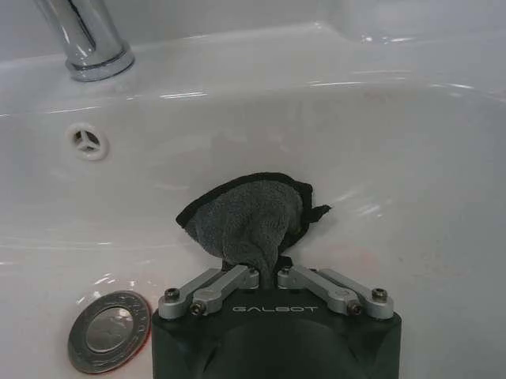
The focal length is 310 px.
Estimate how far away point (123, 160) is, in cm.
23.2
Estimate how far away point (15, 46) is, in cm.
25.4
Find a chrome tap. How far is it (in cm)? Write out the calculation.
Pixel: (88, 40)
Edge pixels: (61, 44), (112, 19)
Size in pixels = √((112 - 61)² + (44 - 19)²) = 57 px
Real size ≈ 4.2 cm
Depth = focal length × real size / size in pixels = 310 × 4.2 / 57 = 22.8 cm
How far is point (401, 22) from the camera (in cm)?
20.7
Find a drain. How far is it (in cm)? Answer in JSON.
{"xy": [109, 330], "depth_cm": 21.6}
